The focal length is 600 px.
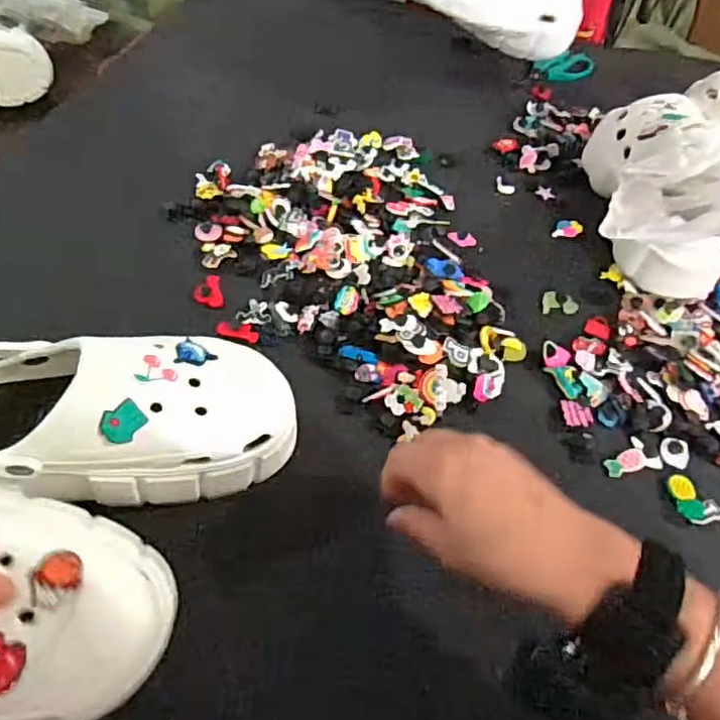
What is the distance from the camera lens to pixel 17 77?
2.698 ft

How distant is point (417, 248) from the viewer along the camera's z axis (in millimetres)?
582

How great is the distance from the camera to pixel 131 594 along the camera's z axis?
336mm

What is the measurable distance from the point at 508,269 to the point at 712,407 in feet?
0.700

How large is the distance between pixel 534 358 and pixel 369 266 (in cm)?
17.0

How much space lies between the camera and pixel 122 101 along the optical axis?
875 millimetres

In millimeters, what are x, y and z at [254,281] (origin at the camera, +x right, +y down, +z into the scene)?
(-98, -74, 558)

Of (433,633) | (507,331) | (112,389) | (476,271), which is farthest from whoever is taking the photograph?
(476,271)

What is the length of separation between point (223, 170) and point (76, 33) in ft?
1.746

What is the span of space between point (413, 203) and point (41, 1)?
0.696 meters

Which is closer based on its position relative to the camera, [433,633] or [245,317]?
[433,633]

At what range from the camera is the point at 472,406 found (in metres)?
0.494

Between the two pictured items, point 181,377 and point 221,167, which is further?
point 221,167

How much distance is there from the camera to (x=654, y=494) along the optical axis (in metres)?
0.457

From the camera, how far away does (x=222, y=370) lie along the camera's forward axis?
0.418 m

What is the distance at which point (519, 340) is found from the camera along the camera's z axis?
1.721 feet

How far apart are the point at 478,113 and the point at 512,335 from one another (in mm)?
359

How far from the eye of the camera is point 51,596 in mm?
315

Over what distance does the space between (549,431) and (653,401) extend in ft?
0.313

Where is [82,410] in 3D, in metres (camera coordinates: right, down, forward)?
(-0.165, 0.029, 0.363)

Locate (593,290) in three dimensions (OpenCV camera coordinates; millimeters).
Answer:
(224, -68, 570)

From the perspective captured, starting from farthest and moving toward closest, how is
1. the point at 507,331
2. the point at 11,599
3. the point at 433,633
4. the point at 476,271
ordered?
1. the point at 476,271
2. the point at 507,331
3. the point at 433,633
4. the point at 11,599

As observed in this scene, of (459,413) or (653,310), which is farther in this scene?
(653,310)
